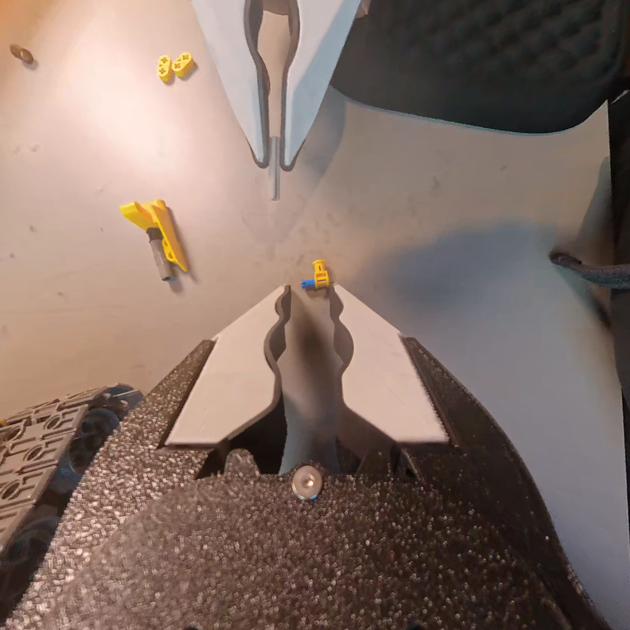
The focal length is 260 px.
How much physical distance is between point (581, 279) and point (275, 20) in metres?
0.256

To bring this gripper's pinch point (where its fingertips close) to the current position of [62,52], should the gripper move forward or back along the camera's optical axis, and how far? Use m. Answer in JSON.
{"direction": "forward", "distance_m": 0.026}

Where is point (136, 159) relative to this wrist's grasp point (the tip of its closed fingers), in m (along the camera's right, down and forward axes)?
(-0.114, -0.084, 0.015)

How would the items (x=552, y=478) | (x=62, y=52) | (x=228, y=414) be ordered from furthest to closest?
(x=62, y=52) > (x=552, y=478) > (x=228, y=414)

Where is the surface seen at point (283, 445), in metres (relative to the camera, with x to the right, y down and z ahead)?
(-0.017, 0.071, 0.144)

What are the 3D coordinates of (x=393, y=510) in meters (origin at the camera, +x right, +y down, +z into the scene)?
(0.014, 0.036, 0.048)

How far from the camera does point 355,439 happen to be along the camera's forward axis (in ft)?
0.240

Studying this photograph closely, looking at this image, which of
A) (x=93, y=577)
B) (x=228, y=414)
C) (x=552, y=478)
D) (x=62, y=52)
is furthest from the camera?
(x=62, y=52)

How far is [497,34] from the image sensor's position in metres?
0.151

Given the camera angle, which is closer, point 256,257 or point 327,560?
point 327,560

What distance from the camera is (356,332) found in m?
0.099

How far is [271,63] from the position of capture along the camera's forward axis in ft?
0.574

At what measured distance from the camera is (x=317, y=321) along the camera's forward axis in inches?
6.03

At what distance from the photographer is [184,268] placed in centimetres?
15.3

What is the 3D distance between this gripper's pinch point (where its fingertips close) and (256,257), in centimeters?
4.1

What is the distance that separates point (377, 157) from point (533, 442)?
0.609 ft

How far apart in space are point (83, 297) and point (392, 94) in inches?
8.73

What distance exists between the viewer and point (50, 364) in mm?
152

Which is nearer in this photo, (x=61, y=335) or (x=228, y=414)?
(x=228, y=414)

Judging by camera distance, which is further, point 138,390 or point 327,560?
point 138,390

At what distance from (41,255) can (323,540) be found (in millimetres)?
217

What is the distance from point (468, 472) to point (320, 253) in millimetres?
127

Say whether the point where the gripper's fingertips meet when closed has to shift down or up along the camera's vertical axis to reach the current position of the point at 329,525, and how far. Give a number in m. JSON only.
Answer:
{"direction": "down", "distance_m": 0.051}

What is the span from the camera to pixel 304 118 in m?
0.102

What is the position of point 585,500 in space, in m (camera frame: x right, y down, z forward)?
(0.140, 0.096, 0.137)

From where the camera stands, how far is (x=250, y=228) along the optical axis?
0.161 meters

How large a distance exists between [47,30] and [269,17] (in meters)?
0.152
